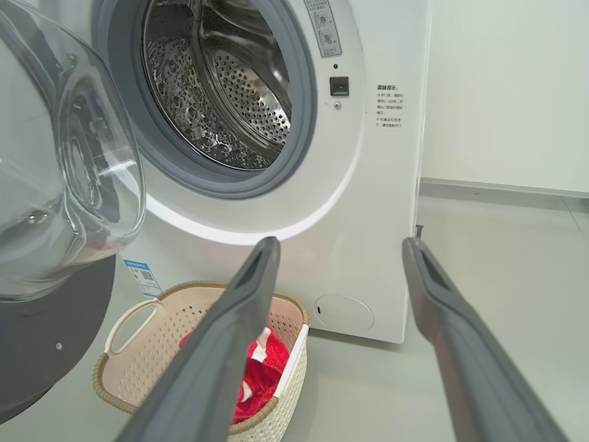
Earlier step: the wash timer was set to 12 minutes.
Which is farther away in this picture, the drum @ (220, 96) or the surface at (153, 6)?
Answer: the drum @ (220, 96)
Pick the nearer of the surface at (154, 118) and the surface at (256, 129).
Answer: the surface at (154, 118)
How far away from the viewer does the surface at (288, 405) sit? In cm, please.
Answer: approx. 43.2 centimetres
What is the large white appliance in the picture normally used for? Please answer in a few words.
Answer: Washing clothes and linens.
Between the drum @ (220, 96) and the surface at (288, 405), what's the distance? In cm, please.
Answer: approx. 67.8 centimetres
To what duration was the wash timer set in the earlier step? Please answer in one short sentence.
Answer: The wash timer was set to 12 minutes.
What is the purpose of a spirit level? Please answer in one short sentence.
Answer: A spirit level shows whether a surface is perfectly horizontal or vertical.
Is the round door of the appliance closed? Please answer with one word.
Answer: No
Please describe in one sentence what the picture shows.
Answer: Two gripper fingers extend toward an open white front-loading washing machine, with a basket holding red and white fabric on the floor in front of it.
